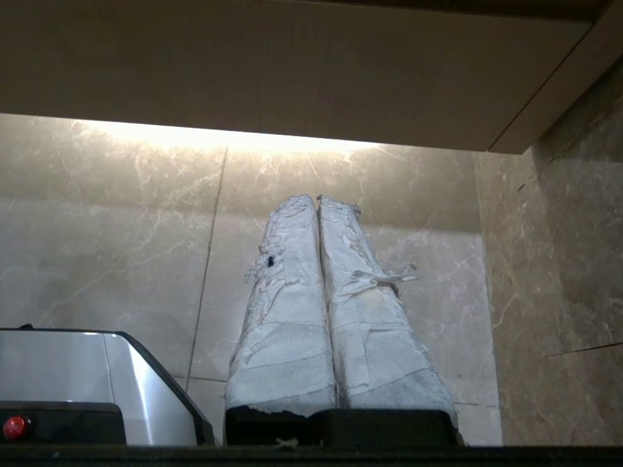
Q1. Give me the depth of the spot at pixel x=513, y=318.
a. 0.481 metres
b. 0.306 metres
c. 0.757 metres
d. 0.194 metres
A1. c. 0.757 metres

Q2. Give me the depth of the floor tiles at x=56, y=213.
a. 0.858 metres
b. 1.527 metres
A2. a. 0.858 metres

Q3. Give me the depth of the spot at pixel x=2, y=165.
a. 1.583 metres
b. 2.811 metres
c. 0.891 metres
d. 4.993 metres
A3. c. 0.891 metres

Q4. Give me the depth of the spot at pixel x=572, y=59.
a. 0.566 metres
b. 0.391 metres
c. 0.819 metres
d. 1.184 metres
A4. a. 0.566 metres

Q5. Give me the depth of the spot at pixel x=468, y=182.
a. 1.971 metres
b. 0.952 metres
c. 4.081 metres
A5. b. 0.952 metres

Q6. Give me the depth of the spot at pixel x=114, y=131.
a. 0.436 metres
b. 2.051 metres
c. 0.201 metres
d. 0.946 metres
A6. d. 0.946 metres

